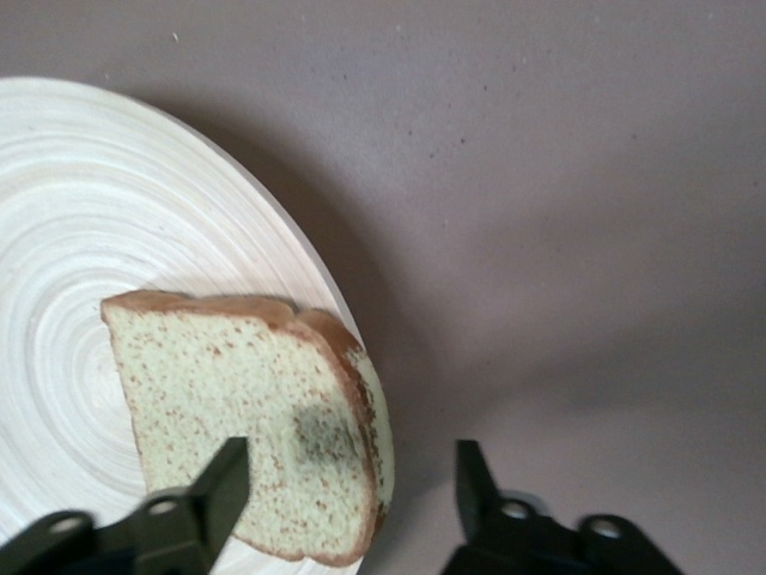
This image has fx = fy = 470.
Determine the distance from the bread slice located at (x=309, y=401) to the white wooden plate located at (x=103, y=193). roughly 13.9 centimeters
